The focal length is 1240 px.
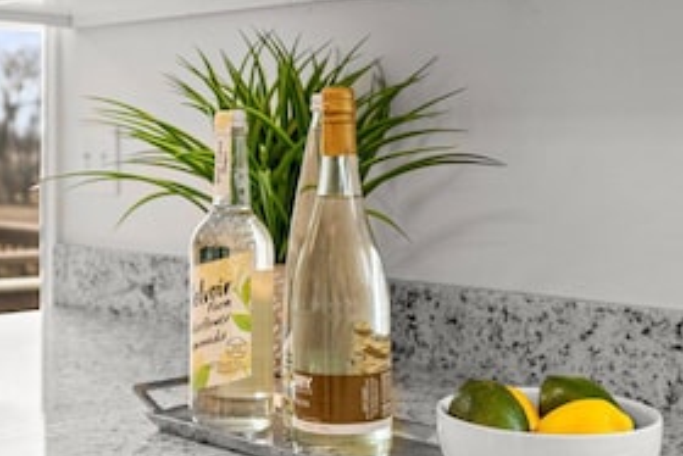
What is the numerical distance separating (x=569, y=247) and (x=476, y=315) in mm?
156

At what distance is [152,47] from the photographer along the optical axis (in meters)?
2.12

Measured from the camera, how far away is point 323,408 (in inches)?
45.3

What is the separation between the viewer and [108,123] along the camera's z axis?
6.84ft

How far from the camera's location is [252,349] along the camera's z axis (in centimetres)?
130

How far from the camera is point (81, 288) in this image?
2274 millimetres

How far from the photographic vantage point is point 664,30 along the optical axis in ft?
4.57

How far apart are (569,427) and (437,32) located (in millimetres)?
773

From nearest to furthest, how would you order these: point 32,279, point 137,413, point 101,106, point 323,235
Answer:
point 323,235
point 137,413
point 101,106
point 32,279

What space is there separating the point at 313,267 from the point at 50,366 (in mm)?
659

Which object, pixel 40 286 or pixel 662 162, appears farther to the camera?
pixel 40 286

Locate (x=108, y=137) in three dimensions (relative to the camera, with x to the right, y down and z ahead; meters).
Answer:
(-0.42, -0.16, 2.25)

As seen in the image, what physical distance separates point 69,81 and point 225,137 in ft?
3.67

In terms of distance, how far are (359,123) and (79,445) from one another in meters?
0.57

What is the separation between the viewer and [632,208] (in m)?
1.43

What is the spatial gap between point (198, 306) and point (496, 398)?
15.9 inches

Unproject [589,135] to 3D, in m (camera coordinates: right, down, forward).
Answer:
(0.29, -0.11, 1.47)

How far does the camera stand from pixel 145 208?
217cm

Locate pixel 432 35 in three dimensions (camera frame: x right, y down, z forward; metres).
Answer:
(0.12, -0.26, 1.64)

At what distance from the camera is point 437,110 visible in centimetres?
164

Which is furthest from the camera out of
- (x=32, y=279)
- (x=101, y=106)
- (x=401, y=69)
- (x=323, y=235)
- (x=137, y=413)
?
(x=32, y=279)

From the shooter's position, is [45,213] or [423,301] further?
[45,213]
